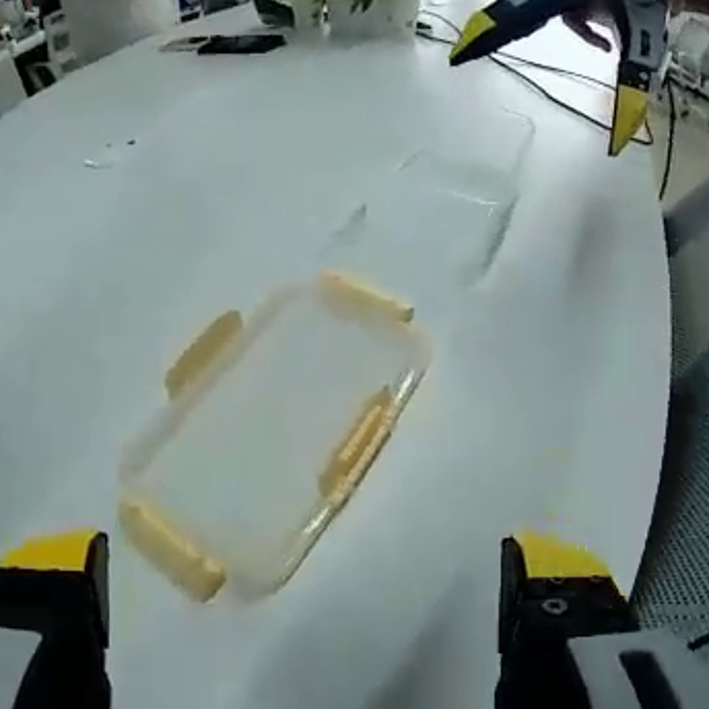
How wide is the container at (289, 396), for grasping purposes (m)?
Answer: 0.112 m
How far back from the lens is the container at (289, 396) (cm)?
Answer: Around 24.0 cm.
